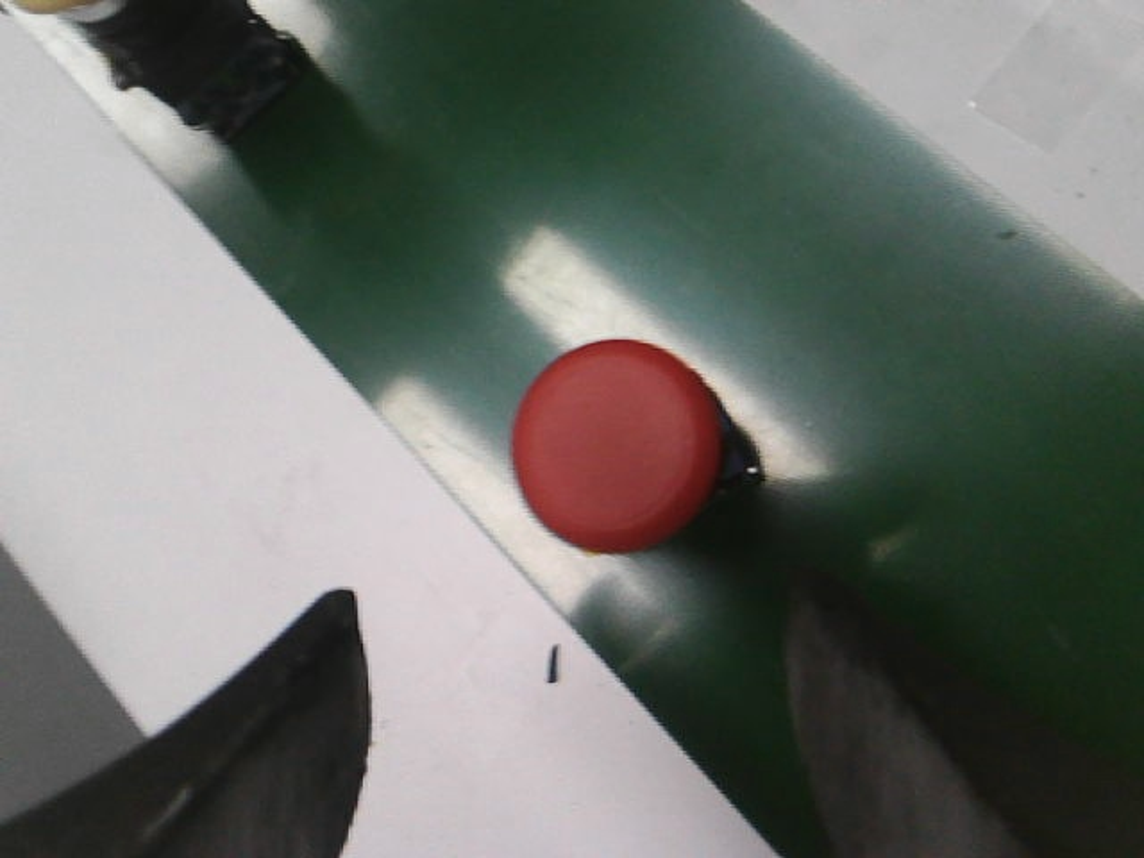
The red button: how wide in centimeters?
3.1
